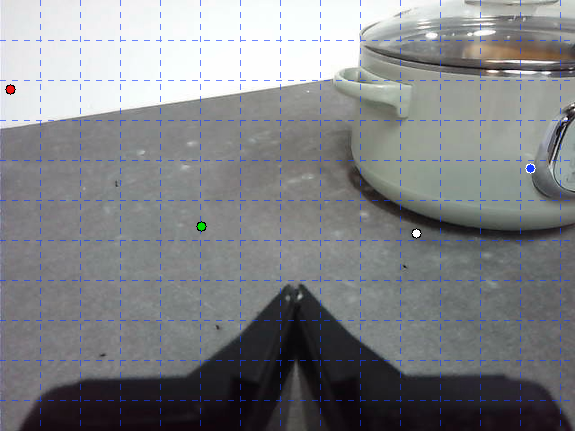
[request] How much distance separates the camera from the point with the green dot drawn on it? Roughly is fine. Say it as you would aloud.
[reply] thirty-eight centimetres
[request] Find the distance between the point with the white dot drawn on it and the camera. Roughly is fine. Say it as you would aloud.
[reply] thirty-five centimetres
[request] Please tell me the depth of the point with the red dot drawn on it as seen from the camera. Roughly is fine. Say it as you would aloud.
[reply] sixty-two centimetres
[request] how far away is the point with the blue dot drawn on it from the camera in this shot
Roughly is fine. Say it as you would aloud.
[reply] twenty-nine centimetres
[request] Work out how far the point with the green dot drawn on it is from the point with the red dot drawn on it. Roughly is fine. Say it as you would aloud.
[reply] forty-seven centimetres
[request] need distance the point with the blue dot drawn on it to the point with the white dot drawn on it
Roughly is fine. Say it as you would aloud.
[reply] ten centimetres
